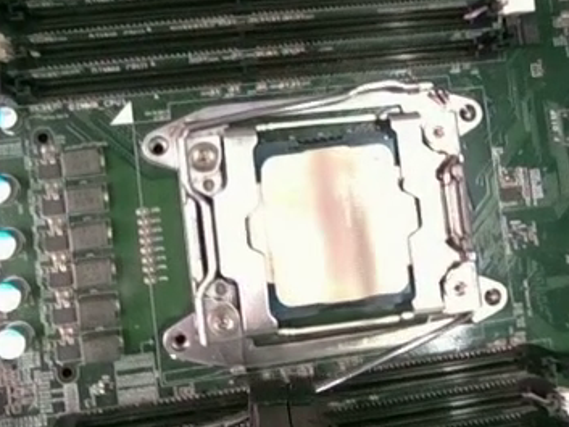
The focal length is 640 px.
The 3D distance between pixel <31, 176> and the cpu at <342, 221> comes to 8.9 centimetres.
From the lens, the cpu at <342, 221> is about 18.3 centimetres away.
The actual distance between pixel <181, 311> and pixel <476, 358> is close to 8.8 centimetres.
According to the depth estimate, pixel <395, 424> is 19.1 centimetres from the camera.
